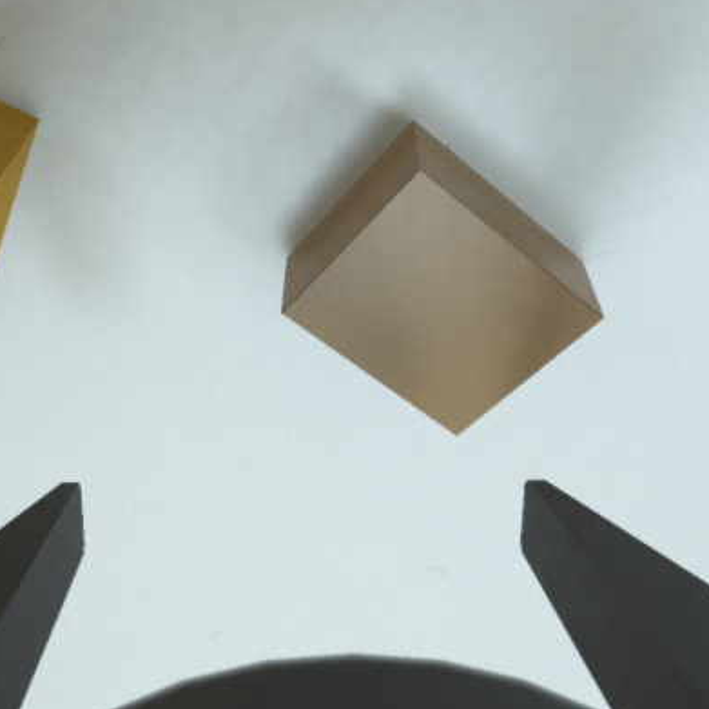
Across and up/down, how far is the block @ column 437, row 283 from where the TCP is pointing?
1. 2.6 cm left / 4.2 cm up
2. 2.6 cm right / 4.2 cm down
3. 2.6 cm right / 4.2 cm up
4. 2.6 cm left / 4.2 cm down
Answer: 3
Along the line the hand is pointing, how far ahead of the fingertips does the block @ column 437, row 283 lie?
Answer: 1.4 cm
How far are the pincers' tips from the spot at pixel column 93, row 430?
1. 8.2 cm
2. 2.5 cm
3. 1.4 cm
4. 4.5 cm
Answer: 1
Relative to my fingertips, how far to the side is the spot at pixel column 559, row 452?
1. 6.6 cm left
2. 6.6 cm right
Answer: 2
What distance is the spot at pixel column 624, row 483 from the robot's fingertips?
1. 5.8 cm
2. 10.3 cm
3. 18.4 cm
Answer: 2
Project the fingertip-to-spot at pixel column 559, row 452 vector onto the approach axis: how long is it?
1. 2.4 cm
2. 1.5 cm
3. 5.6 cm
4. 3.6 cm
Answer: 3
